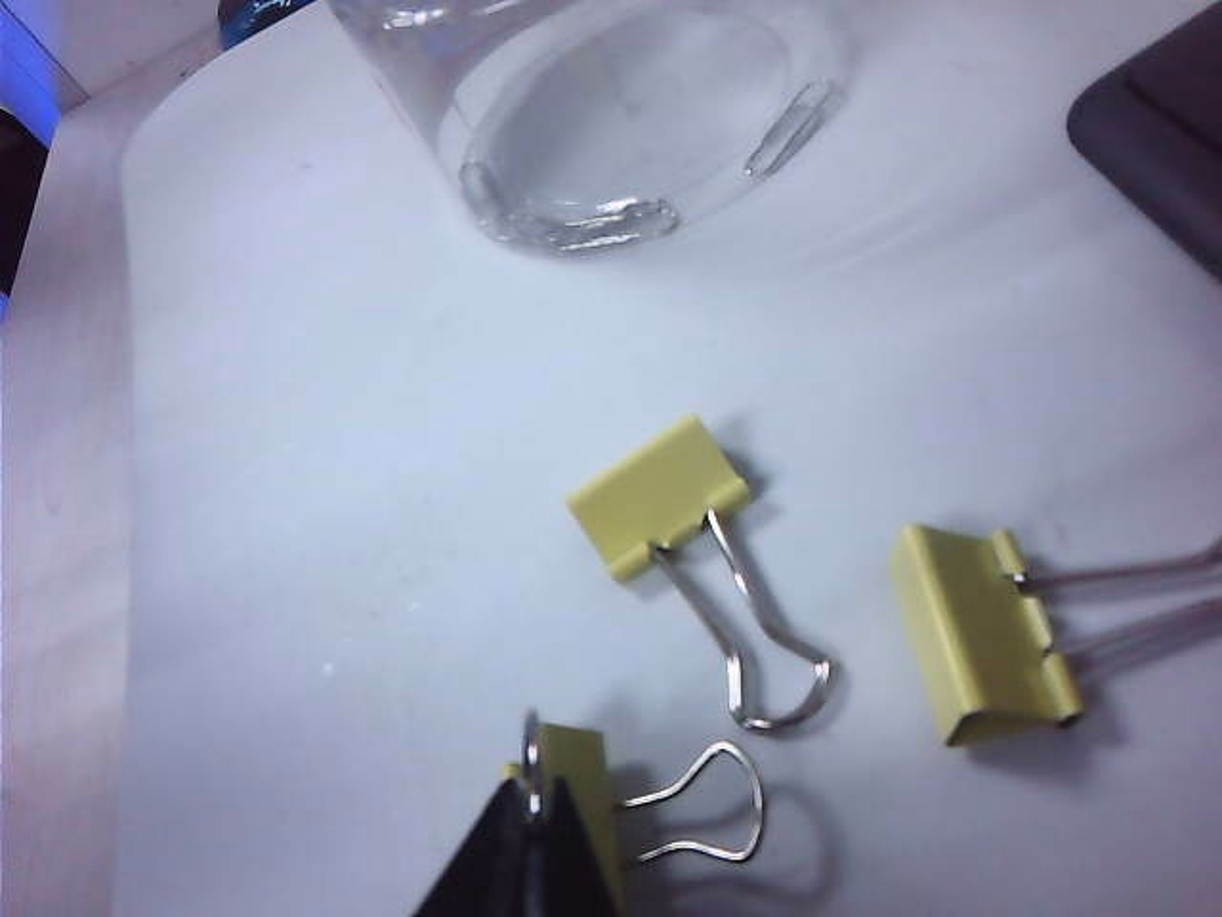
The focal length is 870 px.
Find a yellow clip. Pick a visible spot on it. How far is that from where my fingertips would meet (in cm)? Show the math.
Where the fingertips would meet: at (540, 793), depth ≈ 9.6 cm
Yellow clip: at (999, 679), depth ≈ 10.2 cm
Ahead = object depth - fingertip depth = 10.2 - 9.6 = 0.6 cm
Right of the fingertips ≈ 5.3 cm
Down from the fingertips ≈ -1.1 cm
Distance = √(ahead² + right² + down²) = √(0.6² + 5.3² + (-1.1)²) = 5.4 cm
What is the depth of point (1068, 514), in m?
0.119
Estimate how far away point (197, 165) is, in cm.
28.5
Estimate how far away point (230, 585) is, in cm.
17.0
